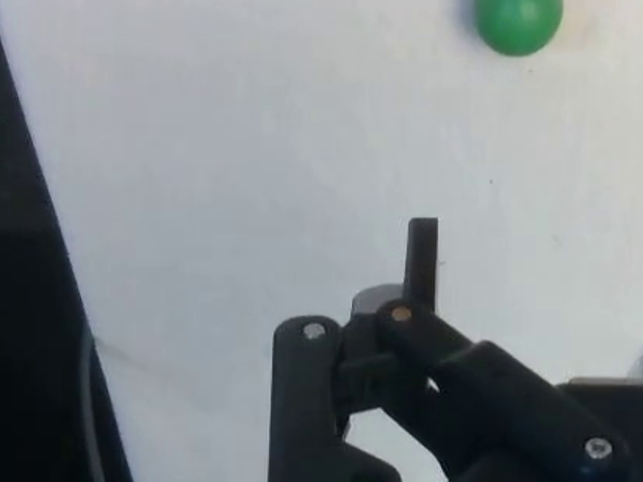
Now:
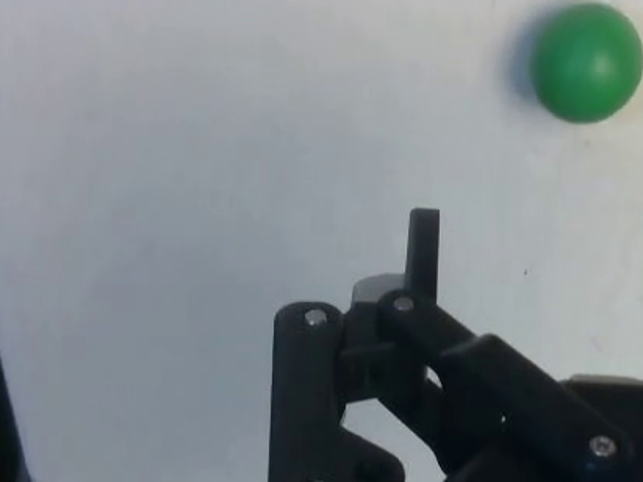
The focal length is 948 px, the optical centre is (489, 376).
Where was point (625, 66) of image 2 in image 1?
[546, 7]
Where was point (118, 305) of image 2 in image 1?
[163, 222]
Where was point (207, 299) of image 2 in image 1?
[234, 214]
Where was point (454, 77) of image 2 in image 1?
[417, 21]
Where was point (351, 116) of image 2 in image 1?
[337, 57]
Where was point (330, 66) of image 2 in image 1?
[318, 17]
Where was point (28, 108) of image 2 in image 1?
[83, 64]
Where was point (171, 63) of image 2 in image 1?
[192, 22]
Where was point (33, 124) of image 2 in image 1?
[87, 77]
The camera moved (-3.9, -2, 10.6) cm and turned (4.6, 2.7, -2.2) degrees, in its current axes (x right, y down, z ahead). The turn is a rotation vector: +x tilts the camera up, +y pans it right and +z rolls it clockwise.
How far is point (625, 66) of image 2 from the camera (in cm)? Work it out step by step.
Match in image 1: (546, 7)
Lens distortion: small
Without the rotation = (546, 7) rotated by (-4.6, -2.7, 2.2) degrees = (513, 94)
Shift in x = 513 − 625 = -112 px
Pixels from centre = 513 − 489 = 24 px
Depth = (focal length × move right − pixels from centre × move ahead) ÷ shift = (948 × (-3.9) − 24 × 10.6) ÷ (-112) = (-3697.2 − 254.4) ÷ (-112) = -3951.6 ÷ (-112) = 35.3 cm
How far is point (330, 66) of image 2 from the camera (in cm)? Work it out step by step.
Match in image 1: (318, 17)
Lens distortion: small
Without the rotation = (318, 17) rotated by (-4.6, -2.7, 2.2) degrees = (289, 92)
Shift in x = 289 − 330 = -41 px
Pixels from centre = 289 − 489 = -200 px
Depth = (focal length × move right − pixels from centre × move ahead) ÷ shift = (948 × (-3.9) − (-200) × 10.6) ÷ (-41) = (-3697.2 − (-2120)) ÷ (-41) = -1577.2 ÷ (-41) = 38.5 cm
